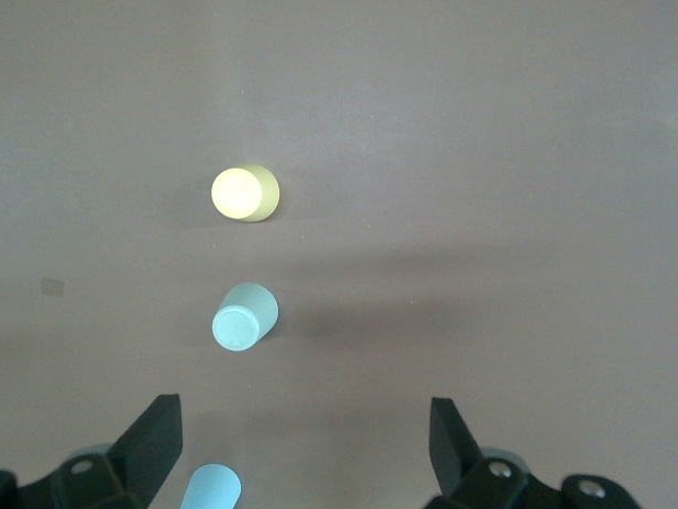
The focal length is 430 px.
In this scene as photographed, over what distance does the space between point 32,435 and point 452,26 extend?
0.807m

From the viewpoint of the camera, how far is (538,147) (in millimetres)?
538

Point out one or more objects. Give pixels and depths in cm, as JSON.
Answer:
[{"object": "light blue cup", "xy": [209, 493], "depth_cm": 55.3}, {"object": "yellow cup", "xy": [244, 195], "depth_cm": 47.3}, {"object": "pale green cup", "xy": [244, 317], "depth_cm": 49.0}]

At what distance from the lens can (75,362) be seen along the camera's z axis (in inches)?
23.40

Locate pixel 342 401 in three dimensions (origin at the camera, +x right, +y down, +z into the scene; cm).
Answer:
(0.4, 20.7, 59.7)

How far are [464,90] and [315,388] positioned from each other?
44.2 cm

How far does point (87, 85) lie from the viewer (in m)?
0.535

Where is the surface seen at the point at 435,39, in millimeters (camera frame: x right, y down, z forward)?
(119, -266, 521)

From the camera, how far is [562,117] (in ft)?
1.745

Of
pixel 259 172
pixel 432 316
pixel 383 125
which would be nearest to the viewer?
pixel 259 172

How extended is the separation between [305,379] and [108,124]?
1.403 ft

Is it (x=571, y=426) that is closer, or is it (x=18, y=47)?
(x=18, y=47)

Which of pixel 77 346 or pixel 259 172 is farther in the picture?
pixel 77 346

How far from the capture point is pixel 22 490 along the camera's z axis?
103 mm

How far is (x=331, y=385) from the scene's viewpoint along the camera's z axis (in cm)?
59.4

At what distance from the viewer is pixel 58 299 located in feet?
1.904

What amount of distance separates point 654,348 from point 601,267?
139 mm

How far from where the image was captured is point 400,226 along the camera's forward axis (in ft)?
1.831
